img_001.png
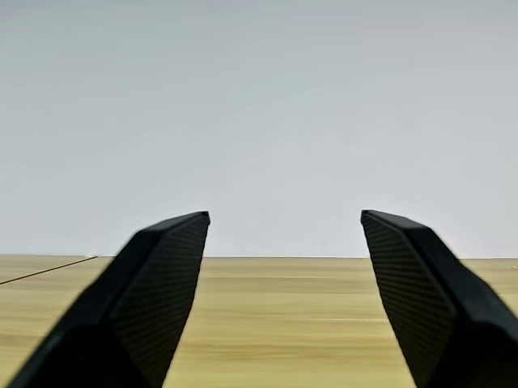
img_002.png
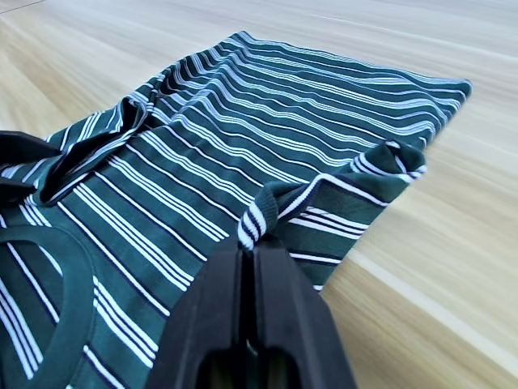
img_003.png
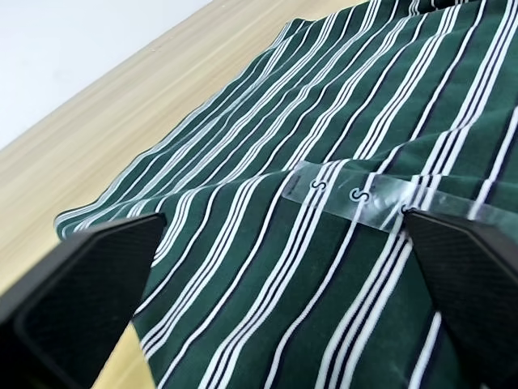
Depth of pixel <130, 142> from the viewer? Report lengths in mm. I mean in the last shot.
303mm
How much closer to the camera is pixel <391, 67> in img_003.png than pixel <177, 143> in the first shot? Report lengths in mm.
423mm
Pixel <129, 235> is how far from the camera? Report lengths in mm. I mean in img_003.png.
73mm
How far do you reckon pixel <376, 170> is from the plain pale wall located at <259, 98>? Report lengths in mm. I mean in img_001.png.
329mm
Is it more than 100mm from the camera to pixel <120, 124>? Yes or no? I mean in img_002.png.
Yes
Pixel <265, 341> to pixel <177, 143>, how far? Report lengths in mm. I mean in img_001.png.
490mm
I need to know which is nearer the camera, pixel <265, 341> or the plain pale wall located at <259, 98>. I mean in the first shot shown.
Pixel <265, 341>
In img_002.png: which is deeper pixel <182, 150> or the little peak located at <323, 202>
Pixel <182, 150>
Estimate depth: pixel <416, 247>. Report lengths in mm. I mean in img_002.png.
148mm
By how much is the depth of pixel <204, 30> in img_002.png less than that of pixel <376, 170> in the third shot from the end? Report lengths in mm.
219mm
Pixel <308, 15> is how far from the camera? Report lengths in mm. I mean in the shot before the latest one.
373mm
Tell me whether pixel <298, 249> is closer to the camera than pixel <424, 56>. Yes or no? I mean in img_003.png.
Yes
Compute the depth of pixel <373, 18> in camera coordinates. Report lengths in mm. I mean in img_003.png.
254mm
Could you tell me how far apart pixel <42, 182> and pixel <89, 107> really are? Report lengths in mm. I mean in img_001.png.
230mm
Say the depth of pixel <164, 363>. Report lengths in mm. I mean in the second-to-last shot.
55mm
